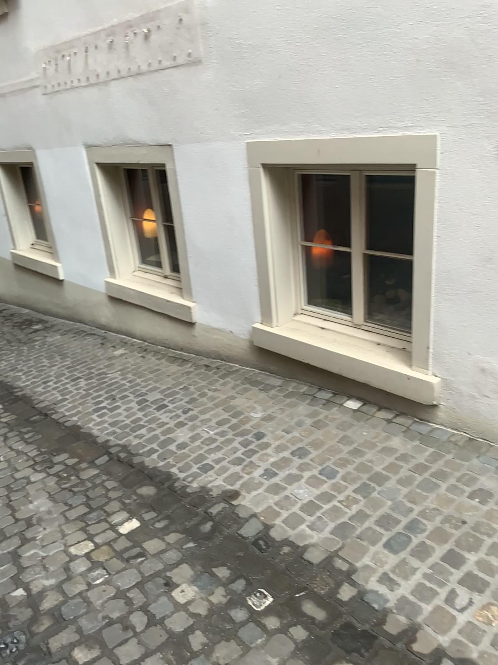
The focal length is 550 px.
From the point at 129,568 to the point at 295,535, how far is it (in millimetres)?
680

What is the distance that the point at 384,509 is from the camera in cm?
236

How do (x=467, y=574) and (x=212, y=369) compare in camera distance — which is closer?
(x=467, y=574)

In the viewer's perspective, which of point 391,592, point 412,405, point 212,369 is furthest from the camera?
point 212,369

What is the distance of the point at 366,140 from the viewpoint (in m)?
2.70

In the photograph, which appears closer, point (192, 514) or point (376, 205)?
point (192, 514)

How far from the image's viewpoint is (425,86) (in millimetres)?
2406

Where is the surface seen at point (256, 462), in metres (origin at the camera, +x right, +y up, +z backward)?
(0.05, -0.70, -2.82)

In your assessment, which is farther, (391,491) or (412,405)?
(412,405)

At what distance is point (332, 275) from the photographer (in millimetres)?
4086

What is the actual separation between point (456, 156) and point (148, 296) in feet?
10.3

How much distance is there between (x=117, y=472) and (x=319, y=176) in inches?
87.0

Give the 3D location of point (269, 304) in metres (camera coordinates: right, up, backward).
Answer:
(0.14, 0.14, -3.65)

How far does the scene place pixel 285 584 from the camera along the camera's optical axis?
206cm

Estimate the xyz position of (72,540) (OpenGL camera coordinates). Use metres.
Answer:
(-0.76, -0.93, -2.40)

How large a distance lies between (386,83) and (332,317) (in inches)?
61.6

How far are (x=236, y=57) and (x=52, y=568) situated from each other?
2.82 m

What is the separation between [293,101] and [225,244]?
1153 millimetres

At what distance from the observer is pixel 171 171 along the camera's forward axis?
413 centimetres

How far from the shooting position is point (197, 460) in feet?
9.62

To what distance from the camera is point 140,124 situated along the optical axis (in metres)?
4.18

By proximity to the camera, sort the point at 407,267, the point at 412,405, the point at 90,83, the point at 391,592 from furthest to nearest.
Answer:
the point at 90,83 > the point at 407,267 > the point at 412,405 > the point at 391,592

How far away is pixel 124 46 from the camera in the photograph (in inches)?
161
